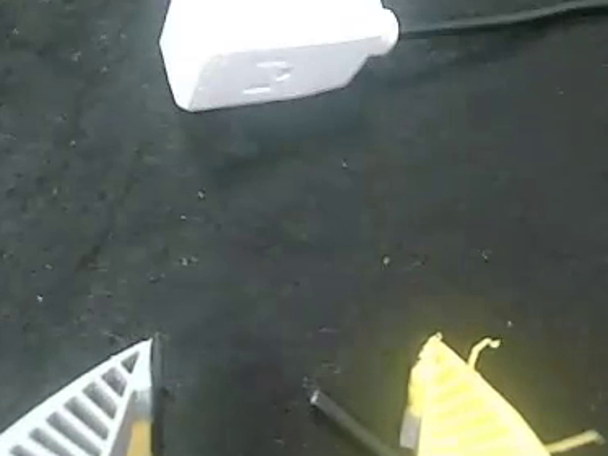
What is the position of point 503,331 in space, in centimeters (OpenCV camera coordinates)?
(5.1, 2.7, 19.8)

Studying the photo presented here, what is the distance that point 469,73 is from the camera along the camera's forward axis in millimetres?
225

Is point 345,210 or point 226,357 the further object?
point 345,210

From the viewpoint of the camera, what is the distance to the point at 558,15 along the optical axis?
242 mm

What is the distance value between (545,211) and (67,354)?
0.443 ft

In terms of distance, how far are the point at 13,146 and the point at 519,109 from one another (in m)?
0.143

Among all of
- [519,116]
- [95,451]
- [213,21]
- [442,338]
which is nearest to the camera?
[95,451]

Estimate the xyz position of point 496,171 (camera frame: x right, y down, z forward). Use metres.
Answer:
(0.054, -0.016, 0.215)

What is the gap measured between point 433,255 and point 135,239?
3.09 inches

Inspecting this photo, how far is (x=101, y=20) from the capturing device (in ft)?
0.655

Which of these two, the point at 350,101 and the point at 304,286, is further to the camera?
the point at 350,101

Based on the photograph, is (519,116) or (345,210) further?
(519,116)

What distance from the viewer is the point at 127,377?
0.114 metres

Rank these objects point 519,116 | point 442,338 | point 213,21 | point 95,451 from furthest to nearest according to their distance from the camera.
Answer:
point 519,116, point 442,338, point 213,21, point 95,451

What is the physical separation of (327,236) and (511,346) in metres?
0.055

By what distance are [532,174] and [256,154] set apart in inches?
3.14

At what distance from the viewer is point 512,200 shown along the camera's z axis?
213 mm

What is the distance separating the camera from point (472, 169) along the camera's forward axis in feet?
0.700

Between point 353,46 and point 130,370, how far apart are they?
0.347 ft

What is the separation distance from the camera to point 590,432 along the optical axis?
19.4 centimetres

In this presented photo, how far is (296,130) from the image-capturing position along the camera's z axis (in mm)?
203

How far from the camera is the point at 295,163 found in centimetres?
19.9

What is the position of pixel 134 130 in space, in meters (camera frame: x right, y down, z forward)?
(-0.044, -0.025, 0.191)
